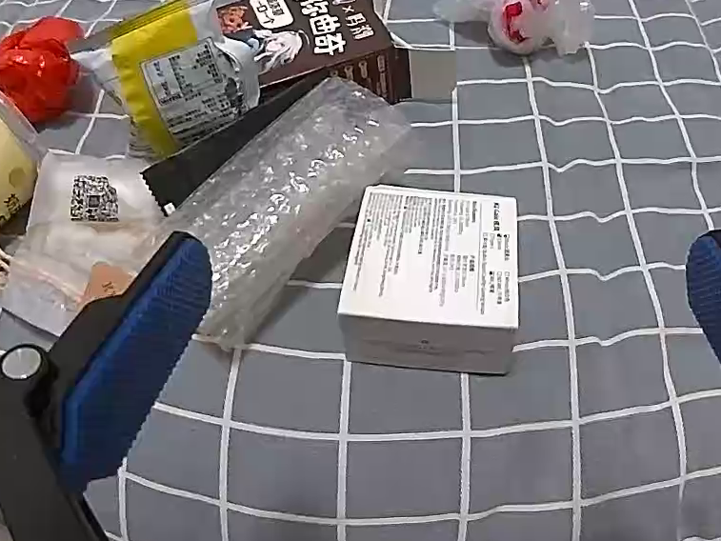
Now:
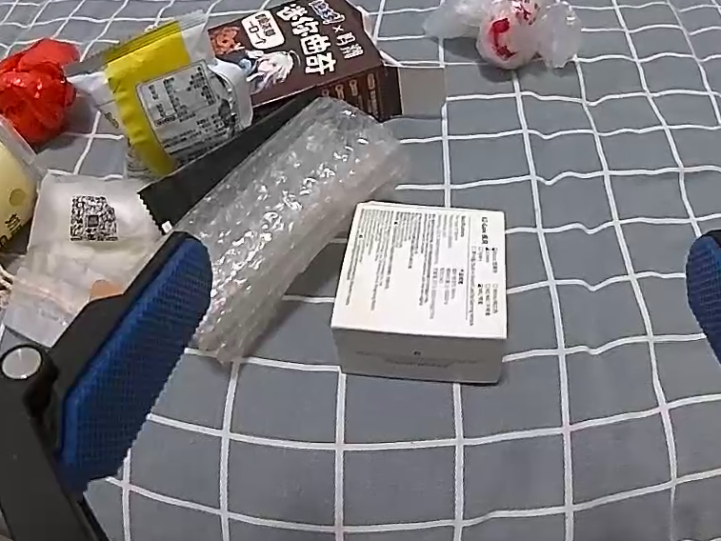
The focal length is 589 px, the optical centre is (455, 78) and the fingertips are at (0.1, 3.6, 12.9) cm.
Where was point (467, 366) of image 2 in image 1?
[476, 356]
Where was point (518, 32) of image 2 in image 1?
[531, 17]
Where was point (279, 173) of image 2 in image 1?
[286, 155]
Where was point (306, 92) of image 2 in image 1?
[314, 73]
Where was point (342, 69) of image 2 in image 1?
[352, 49]
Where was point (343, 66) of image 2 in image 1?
[353, 47]
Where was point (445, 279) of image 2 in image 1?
[455, 266]
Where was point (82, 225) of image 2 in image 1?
[83, 205]
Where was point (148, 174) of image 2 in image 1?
[151, 154]
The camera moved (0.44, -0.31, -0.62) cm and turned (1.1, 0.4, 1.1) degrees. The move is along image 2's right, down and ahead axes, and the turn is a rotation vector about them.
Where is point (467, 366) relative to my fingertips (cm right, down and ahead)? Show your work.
Match in image 1: (476, 356)
Lens distortion: too large to triangulate
Depth by eye ≈ 22.4 cm
Right of the camera ≈ 0.5 cm
Down from the camera ≈ 12.0 cm
Offset = (right, down, depth) − fingertips = (0.5, 12.0, 22.4) − (0.1, 3.6, 12.9) = (0.4, 8.4, 9.5) cm
Is that point where the fingertips would close? no
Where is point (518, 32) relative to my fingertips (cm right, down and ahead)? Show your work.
Match in image 1: (531, 17)
Lens distortion: small
Corrected for the turn = (531, 17) rotated by (-1.1, -0.4, -1.1) degrees = (526, 27)
Parallax in x = 526 − 518 = 8 px, too small to triangulate
Depth by eye ≈ 38.3 cm
Right of the camera = (x − centre x) × depth ÷ focal length = (518 − 455) × 38.3 ÷ 589 = 4.1 cm
Down from the camera = (y − centre y) × depth ÷ focal length = (32 − 78) × 38.3 ÷ 589 = -3.0 cm
Offset = (right, down, depth) − fingertips = (4.1, -3.0, 38.3) − (0.1, 3.6, 12.9) = (4.0, -6.6, 25.4) cm
Is that point where the fingertips would close? no
